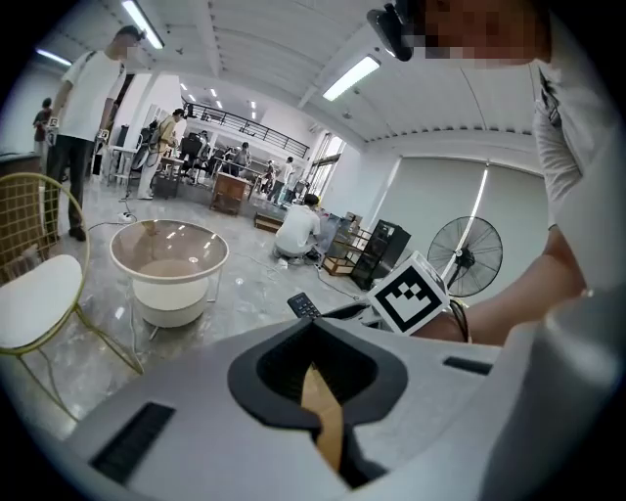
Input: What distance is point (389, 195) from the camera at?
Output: 282.0 centimeters
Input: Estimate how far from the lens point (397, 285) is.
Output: 13.8 centimeters
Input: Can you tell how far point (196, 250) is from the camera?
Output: 80.9 centimeters
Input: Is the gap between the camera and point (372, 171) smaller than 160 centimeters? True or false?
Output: false
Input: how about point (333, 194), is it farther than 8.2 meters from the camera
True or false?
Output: false
